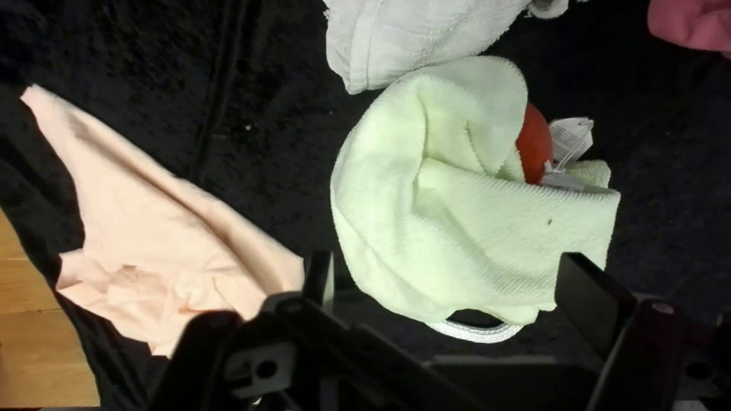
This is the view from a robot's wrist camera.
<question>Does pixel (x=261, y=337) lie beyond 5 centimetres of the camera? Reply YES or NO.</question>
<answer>YES</answer>
